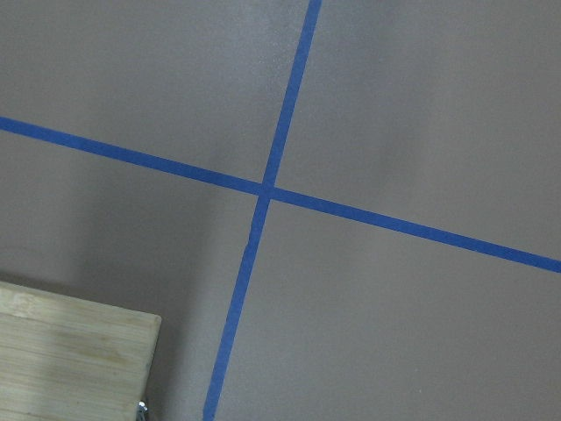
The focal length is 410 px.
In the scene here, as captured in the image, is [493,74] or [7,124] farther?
[493,74]

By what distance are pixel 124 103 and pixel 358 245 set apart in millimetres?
222

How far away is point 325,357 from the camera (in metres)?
0.331

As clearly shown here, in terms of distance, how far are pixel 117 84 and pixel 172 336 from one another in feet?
0.672

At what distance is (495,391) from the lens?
0.342m

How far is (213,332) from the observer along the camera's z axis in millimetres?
324

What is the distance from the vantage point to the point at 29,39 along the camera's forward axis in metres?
0.319

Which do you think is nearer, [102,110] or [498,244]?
[102,110]

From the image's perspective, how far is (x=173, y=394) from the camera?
32.0 cm

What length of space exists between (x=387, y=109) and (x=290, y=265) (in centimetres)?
15.3

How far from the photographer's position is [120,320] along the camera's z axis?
0.988 feet

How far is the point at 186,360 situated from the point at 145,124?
19.0 cm

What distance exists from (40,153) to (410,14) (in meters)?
0.324

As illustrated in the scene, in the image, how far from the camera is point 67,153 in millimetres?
319

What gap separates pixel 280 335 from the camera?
328 mm

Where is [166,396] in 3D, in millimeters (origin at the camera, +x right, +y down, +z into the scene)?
(-91, 147, 319)

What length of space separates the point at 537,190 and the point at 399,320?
0.541ft

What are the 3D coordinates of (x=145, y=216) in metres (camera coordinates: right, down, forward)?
(-0.109, 0.006, 0.322)

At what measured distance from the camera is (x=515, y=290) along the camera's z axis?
13.61 inches

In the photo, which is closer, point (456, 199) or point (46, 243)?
point (46, 243)

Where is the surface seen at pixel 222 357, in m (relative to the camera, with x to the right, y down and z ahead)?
(-0.048, 0.118, 0.324)
